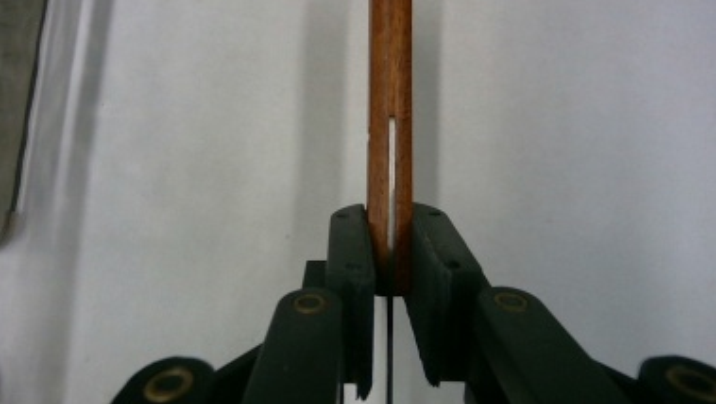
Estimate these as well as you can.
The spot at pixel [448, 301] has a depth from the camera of 6.9 cm.
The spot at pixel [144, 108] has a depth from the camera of 14.3 cm.
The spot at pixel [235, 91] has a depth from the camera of 14.3 cm.
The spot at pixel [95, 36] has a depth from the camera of 14.7 cm.
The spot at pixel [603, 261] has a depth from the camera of 13.0 cm.
